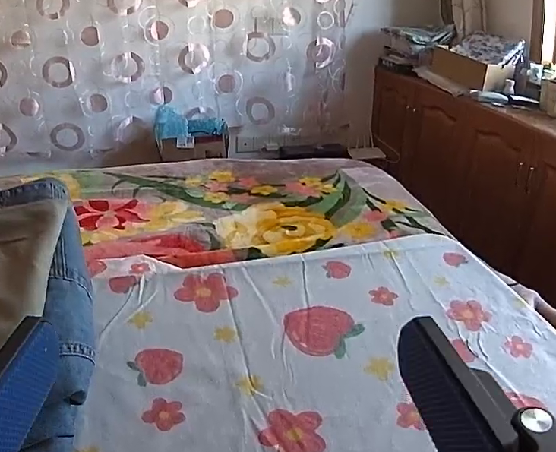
depth to the spot at <499, 139>: 5ft
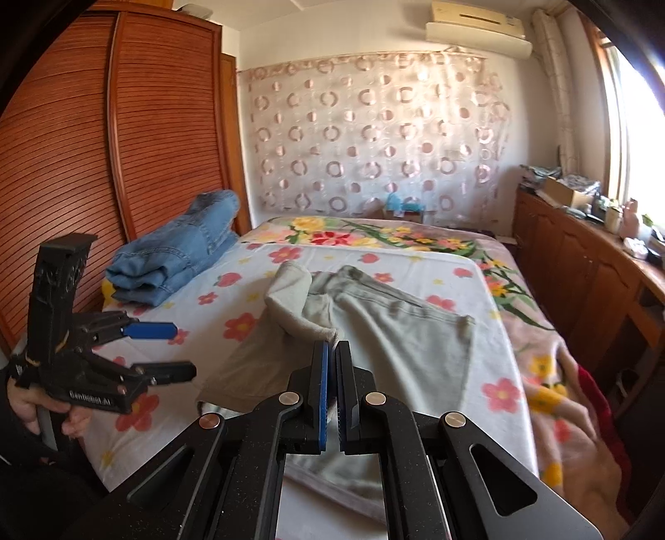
depth to the spot at <284, 97>: 5ft
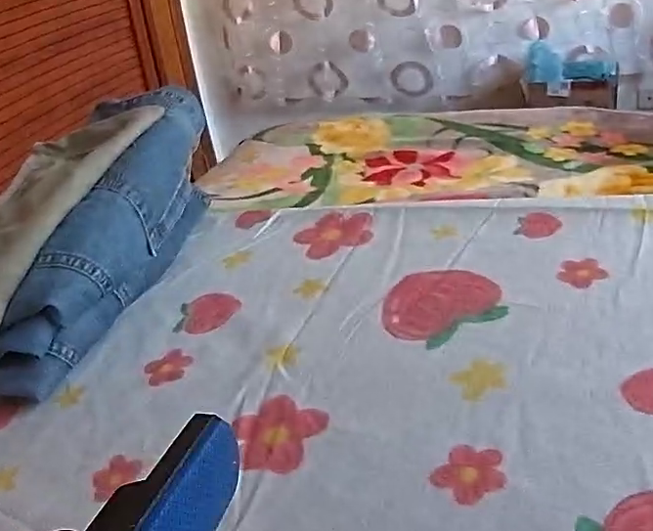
depth to the spot at <530, 194>: 3ft
